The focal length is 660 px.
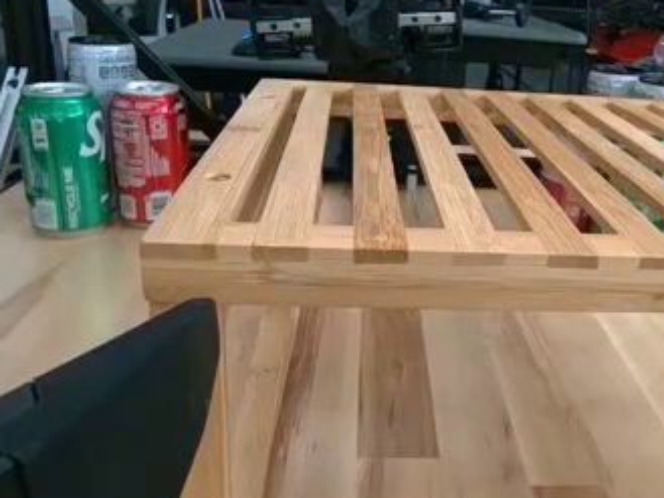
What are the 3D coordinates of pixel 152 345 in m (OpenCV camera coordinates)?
(-0.023, 0.012, 0.089)

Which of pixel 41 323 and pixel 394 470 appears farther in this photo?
pixel 41 323

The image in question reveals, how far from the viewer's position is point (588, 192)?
218mm

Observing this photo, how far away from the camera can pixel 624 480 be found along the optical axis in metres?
0.328

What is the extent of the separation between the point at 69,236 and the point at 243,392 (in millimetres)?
273

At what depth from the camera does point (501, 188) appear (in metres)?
0.231

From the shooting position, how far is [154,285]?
17.9cm

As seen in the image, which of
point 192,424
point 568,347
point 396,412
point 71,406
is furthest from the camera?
point 568,347

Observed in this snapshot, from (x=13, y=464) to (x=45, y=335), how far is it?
1.365 feet

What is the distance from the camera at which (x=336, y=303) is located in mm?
179

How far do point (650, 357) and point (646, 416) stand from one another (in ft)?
0.221

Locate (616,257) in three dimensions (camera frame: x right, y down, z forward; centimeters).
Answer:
(7.8, 0.2, 17.1)

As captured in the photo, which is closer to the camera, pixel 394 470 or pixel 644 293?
pixel 644 293

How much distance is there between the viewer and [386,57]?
21.53 inches

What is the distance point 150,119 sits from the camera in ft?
1.882

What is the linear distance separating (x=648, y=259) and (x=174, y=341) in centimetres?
13.4

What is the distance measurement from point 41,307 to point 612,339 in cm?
40.2

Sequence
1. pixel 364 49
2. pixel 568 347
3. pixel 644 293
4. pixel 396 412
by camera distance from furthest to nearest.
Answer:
pixel 364 49, pixel 568 347, pixel 396 412, pixel 644 293

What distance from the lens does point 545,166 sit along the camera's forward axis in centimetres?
25.6

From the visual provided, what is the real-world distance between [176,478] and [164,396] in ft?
0.045

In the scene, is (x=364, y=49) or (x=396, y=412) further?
(x=364, y=49)

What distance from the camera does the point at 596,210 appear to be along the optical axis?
0.204 m

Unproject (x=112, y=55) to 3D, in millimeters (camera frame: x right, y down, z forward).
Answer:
(-193, -173, 600)
